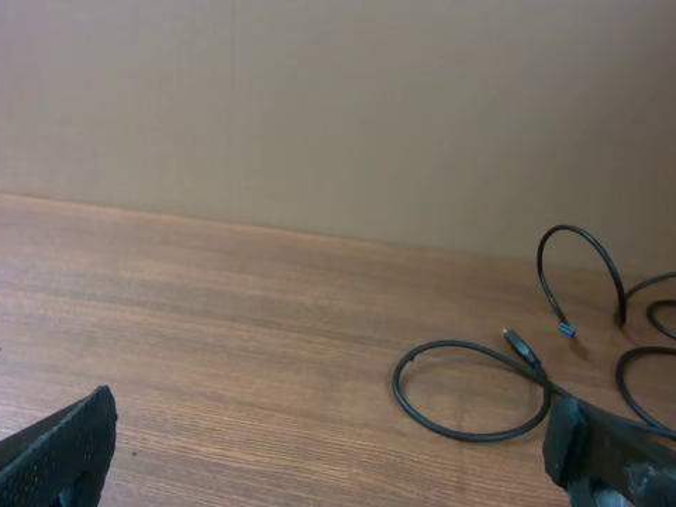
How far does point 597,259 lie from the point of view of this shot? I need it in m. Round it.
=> 0.61 m.
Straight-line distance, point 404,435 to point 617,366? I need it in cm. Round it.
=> 23 cm.
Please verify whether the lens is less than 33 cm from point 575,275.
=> No.
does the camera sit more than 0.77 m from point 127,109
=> No.
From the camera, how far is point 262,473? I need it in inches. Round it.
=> 12 in.
